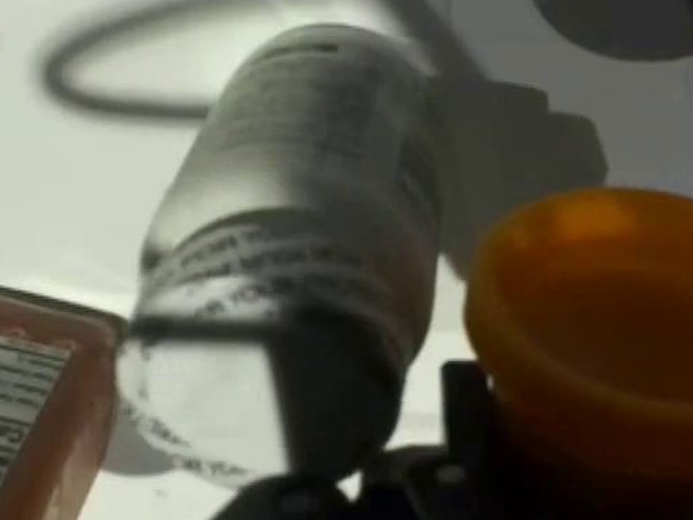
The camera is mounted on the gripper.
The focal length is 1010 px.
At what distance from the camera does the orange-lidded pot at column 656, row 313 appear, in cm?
Depth: 14.7 centimeters.

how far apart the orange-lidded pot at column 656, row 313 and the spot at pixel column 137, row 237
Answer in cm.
~12.6 centimeters

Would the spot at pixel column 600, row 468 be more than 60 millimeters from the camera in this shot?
Yep

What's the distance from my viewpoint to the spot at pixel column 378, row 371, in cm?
Around 13.8 centimeters.

